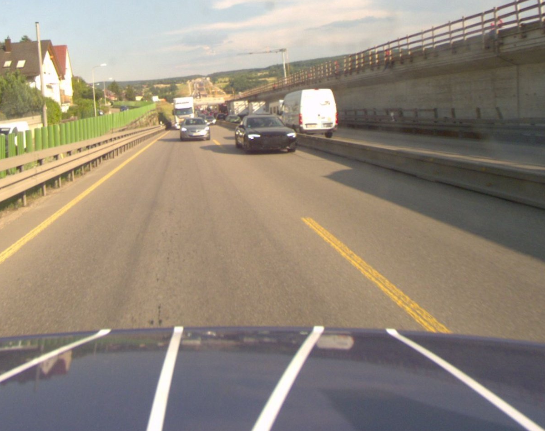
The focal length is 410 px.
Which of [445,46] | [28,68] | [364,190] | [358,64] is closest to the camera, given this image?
[364,190]

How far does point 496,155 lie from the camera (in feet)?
48.3

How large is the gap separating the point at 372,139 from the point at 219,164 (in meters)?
11.4

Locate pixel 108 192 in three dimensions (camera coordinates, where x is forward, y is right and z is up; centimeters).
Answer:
(865, -360, 42)

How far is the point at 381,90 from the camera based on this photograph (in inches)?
1394

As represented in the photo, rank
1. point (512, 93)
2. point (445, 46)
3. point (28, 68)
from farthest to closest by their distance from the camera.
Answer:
point (28, 68) > point (445, 46) > point (512, 93)

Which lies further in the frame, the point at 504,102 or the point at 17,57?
the point at 17,57

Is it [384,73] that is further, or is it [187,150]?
[384,73]

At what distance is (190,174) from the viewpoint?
11453mm

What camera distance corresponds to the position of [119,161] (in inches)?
573

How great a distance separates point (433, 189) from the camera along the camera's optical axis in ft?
30.7

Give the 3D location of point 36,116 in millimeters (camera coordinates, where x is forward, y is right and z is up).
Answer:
(29670, -19085, 7517)

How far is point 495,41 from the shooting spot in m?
21.4

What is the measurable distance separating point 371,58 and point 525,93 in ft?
44.6

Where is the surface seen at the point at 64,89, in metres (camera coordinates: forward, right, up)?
(51.57, -29.09, 16.94)

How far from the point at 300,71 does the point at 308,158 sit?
134 ft

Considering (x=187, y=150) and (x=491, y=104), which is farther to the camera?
(x=491, y=104)

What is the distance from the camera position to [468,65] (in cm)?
2423

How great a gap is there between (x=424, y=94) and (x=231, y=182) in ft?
78.1

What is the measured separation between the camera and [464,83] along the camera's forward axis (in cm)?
2583

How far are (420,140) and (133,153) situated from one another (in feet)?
43.8

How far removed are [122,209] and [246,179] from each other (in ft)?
13.1

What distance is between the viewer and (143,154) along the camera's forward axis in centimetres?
1696
